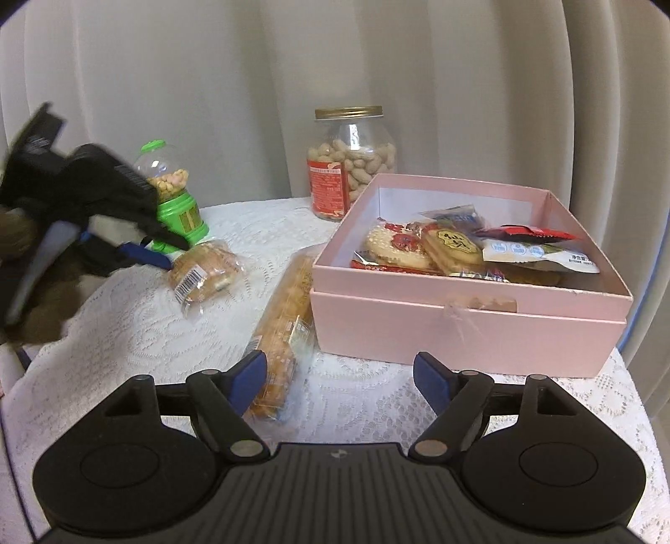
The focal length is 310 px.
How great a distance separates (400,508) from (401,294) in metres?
0.138

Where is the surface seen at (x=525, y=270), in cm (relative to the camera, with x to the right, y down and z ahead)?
(13.4, -0.8, 19.5)

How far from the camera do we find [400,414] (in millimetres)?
166

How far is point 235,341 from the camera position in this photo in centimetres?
22.8

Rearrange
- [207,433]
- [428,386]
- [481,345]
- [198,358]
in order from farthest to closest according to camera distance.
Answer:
[198,358] → [481,345] → [428,386] → [207,433]

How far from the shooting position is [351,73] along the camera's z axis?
378 mm

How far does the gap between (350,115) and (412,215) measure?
0.141m

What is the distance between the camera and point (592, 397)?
142 mm

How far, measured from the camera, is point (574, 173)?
0.316m

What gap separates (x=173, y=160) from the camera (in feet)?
1.107

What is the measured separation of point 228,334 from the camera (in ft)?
0.774

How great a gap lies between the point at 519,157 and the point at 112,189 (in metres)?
0.489

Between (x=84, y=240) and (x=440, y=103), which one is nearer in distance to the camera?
(x=84, y=240)

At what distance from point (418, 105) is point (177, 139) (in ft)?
1.286

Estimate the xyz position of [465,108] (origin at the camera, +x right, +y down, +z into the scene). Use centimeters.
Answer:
(17.8, -24.1, 36.3)

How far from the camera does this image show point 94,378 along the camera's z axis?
196 mm

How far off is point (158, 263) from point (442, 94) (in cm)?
40.3

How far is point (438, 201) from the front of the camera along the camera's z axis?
0.324m

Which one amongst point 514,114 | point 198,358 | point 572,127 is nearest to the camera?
point 198,358

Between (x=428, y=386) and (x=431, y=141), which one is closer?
(x=428, y=386)

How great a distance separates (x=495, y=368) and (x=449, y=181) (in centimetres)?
20.8

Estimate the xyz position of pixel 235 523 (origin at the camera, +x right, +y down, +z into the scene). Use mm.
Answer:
(-16, 37, 36)

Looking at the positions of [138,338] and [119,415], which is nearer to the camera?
[119,415]
